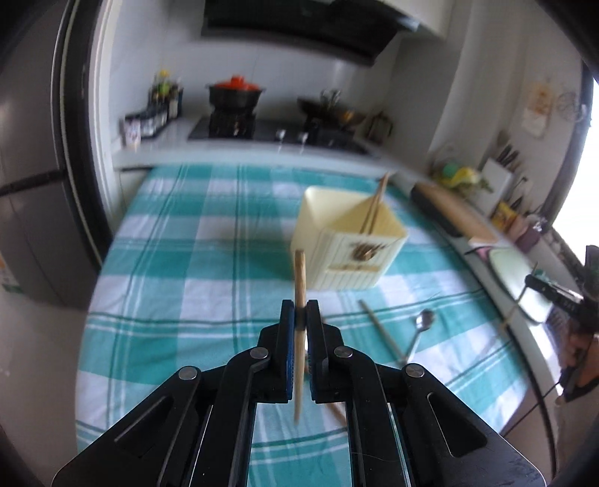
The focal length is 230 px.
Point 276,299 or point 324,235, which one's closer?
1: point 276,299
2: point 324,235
2
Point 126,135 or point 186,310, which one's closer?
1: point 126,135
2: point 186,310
2
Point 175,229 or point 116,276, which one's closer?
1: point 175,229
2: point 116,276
2
